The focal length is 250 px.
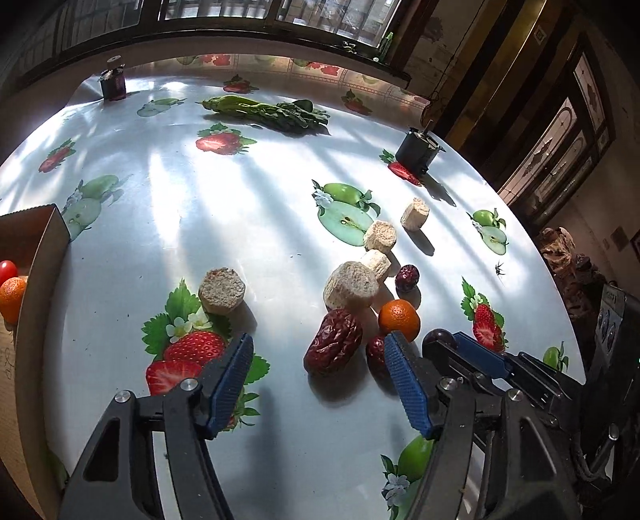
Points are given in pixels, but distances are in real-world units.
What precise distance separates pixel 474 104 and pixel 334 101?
0.981 m

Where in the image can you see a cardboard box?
[38, 256]

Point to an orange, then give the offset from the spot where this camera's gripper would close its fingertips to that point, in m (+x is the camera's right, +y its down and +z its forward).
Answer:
(399, 318), offset (0.053, -0.003, 0.023)

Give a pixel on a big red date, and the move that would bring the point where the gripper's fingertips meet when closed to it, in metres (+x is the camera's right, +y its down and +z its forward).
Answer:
(334, 342), offset (0.009, 0.005, 0.000)

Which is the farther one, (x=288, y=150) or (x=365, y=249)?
(x=288, y=150)

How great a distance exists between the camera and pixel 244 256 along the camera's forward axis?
0.559 ft

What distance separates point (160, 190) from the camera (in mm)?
180

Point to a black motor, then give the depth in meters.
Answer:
(418, 150), 0.321 meters

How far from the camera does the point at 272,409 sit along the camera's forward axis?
120mm

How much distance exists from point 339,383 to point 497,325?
199mm

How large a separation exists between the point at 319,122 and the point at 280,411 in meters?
0.389

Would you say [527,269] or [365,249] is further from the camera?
[527,269]

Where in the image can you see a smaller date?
(375,354)

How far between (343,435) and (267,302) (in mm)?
97

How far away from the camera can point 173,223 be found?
166 mm

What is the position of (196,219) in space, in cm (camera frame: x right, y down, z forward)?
(-9.8, -4.0, 17.5)

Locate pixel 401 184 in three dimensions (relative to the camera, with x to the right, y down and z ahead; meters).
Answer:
(0.113, -0.116, 0.309)

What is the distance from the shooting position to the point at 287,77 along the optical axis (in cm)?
40.9

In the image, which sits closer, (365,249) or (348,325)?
(348,325)

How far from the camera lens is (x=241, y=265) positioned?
0.166 metres

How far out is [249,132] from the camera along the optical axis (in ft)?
0.905

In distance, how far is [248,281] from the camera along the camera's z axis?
0.161 meters
